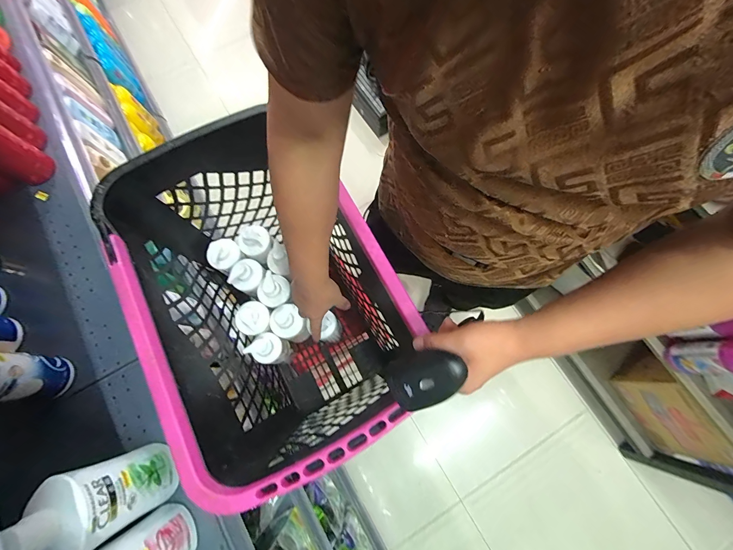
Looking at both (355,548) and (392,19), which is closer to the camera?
(392,19)

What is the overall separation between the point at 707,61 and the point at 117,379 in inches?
30.04

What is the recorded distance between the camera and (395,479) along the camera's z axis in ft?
4.307

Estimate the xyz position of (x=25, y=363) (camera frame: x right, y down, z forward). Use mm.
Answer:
(-503, 131, 483)

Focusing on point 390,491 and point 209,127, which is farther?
point 390,491

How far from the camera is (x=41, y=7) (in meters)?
1.072

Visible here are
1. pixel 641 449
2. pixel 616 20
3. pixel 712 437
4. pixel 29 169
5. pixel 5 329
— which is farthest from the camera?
pixel 641 449

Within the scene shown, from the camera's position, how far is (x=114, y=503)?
0.384m

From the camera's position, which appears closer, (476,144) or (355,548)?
(476,144)

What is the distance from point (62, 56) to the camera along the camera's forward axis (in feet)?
3.297

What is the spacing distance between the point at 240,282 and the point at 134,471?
1.266 feet

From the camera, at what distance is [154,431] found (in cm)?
54.4

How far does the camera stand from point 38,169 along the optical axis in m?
0.667

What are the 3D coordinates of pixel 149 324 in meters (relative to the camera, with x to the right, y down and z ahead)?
(-0.325, 0.074, 0.490)

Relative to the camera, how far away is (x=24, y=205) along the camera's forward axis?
687mm

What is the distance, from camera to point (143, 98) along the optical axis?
1.505 metres

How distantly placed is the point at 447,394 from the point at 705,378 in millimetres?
882

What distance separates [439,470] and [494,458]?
22.0 cm

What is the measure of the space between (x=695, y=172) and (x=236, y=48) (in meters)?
2.171

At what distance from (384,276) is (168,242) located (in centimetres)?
47.6

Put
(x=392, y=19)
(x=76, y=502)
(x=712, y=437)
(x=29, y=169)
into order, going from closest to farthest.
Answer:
1. (x=392, y=19)
2. (x=76, y=502)
3. (x=29, y=169)
4. (x=712, y=437)

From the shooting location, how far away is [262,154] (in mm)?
654

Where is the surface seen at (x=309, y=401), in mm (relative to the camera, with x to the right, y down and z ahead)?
(-147, 323, 837)
